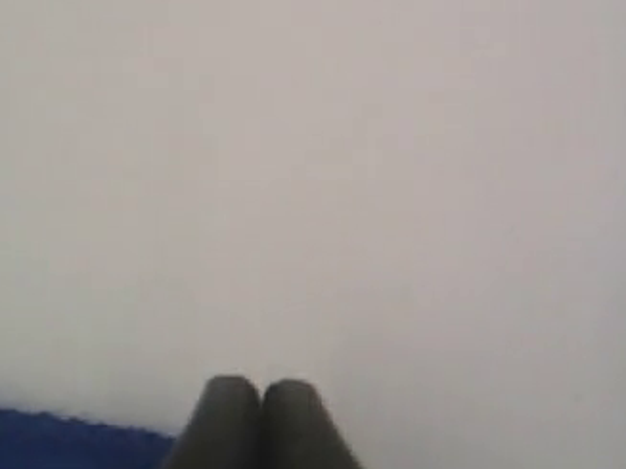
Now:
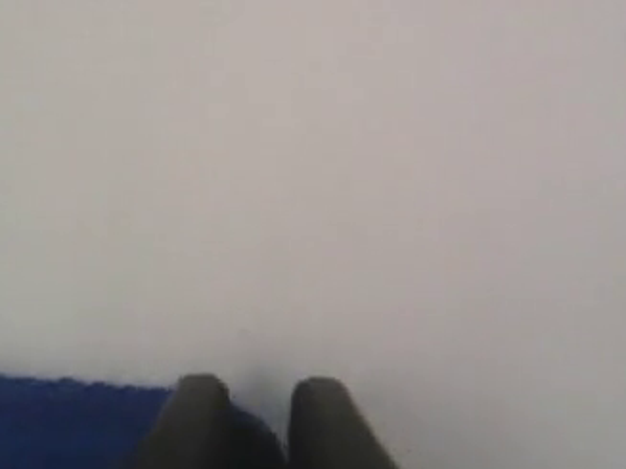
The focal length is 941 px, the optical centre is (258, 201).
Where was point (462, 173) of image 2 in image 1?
[409, 249]
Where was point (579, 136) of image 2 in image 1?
[513, 226]
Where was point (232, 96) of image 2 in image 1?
[210, 161]
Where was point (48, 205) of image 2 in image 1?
[33, 247]
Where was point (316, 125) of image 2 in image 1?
[284, 194]
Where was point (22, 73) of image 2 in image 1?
[17, 122]
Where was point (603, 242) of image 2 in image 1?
[528, 322]
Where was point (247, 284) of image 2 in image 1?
[210, 334]
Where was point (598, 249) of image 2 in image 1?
[523, 328]
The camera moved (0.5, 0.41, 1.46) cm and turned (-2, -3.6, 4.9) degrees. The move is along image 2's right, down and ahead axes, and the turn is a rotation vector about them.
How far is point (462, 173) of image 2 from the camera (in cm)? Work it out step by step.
In image 1: (409, 249)
Lens distortion: small
Without the rotation = (409, 249) rotated by (2, 3.6, -4.9) degrees = (472, 201)
Disparity in y = 201 - 173 = 28 px
Pixels from centre = 201 - 201 = 0 px
Depth = (focal length * move down - pixels from centre * move ahead) / disparity = (941 * 0.41 - 0 * 1.46) / 28 = (385.81 - 0) / 28 = 385.81 / 28 = 13.8 cm
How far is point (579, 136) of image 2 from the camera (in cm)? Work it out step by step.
In image 1: (513, 226)
Lens distortion: small
Without the rotation = (513, 226) rotated by (2, 3.6, -4.9) degrees = (577, 168)
Disparity in y = 168 - 136 = 32 px
Pixels from centre = 168 - 201 = -33 px
Depth = (focal length * move down - pixels from centre * move ahead) / disparity = (941 * 0.41 - (-33) * 1.46) / 32 = (385.81 - (-48.18)) / 32 = 433.99 / 32 = 13.6 cm
